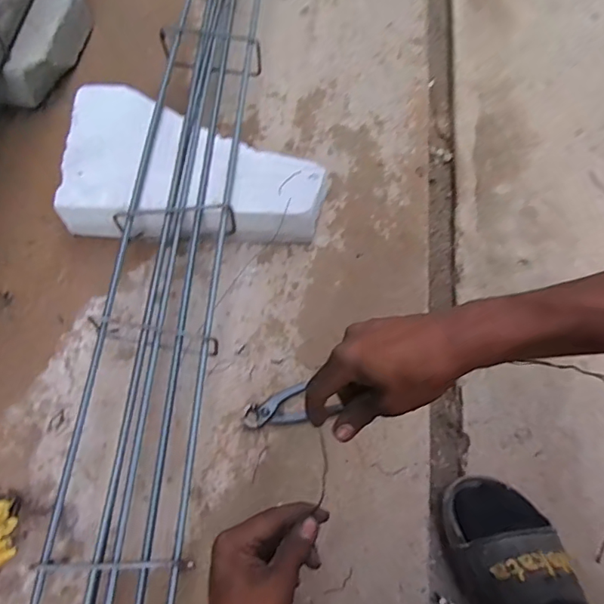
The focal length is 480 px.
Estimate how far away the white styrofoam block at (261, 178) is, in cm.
66.0
